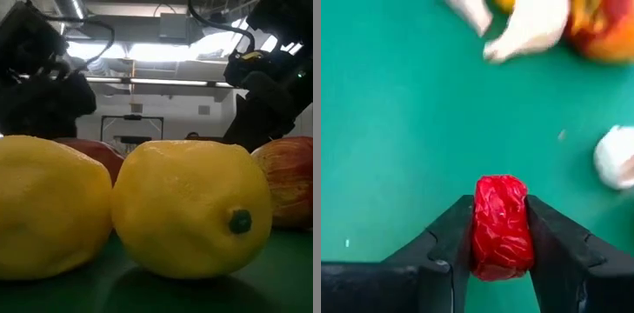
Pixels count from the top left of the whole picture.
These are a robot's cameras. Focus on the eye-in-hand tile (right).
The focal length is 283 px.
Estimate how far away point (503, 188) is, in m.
0.098
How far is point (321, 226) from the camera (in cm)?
10.6
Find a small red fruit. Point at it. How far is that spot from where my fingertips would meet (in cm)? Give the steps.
Where the fingertips would meet: at (492, 208), depth ≈ 11.0 cm
Small red fruit: at (502, 223), depth ≈ 8.9 cm
Forward = object depth − fingertip depth = 8.9 − 11.0 = -2.1 cm
Right of the fingertips ≈ 0.1 cm
Down from the fingertips ≈ 0.1 cm
Straight-line distance = √(forward² + right² + down²) = √((-2.1)² + 0.1² + 0.1²) = 2.1 cm
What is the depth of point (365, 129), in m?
0.132
